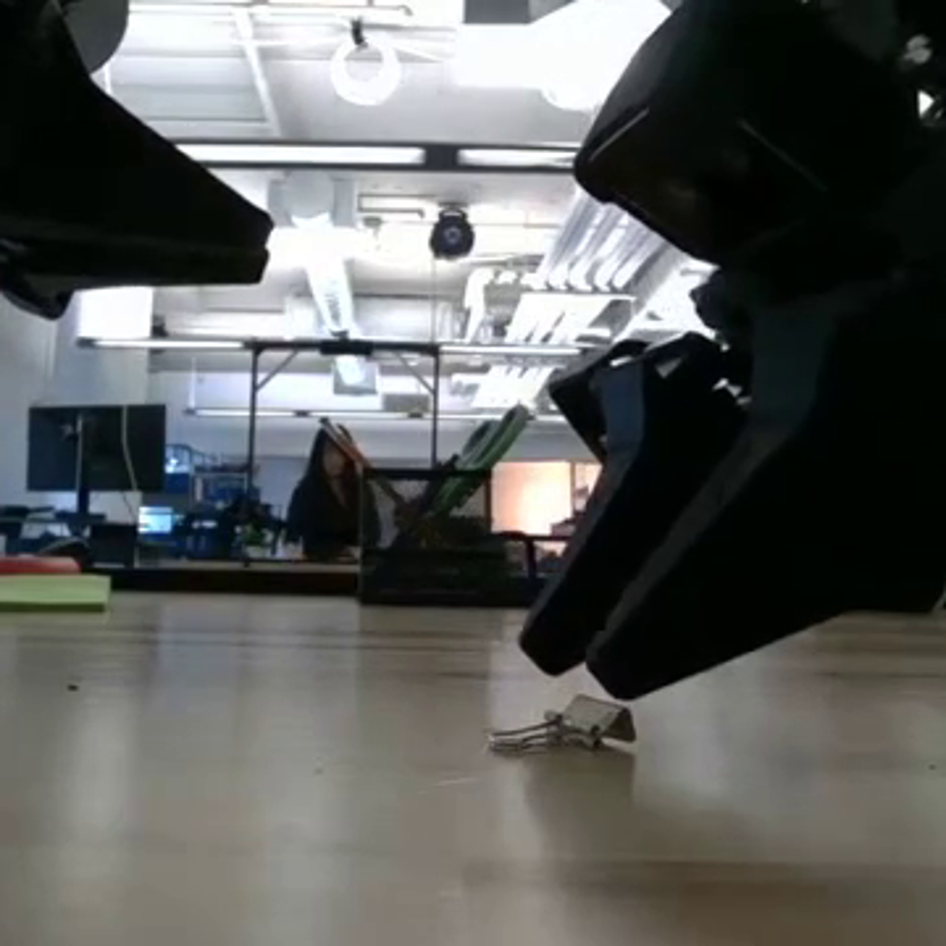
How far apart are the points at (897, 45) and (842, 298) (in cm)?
4.9
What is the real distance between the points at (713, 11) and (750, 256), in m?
0.06
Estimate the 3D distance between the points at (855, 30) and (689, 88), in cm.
2.9
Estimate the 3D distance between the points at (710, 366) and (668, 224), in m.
0.04
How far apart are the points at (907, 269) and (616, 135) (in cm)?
6.7
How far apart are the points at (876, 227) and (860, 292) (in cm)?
3.2
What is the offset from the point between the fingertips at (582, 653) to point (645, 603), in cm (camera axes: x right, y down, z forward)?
0.8, -1.3, -1.7
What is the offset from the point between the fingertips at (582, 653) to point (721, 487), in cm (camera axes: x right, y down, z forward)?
2.4, -3.5, -1.3
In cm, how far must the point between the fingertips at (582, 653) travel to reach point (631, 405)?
6.8
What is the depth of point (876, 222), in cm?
17.0
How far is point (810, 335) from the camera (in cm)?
15.7
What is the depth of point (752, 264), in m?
0.22
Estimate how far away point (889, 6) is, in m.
0.16
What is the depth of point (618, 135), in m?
0.19
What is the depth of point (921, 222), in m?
0.17
